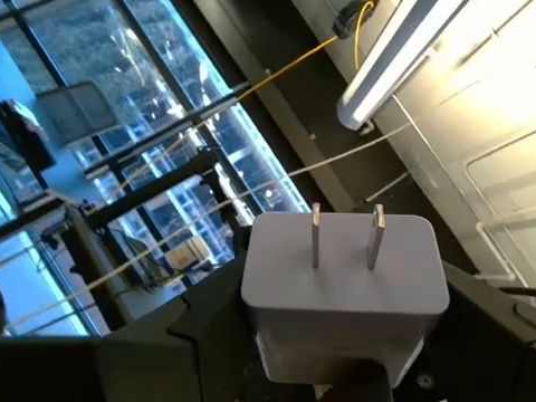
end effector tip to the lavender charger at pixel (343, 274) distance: 3.1 centimeters.
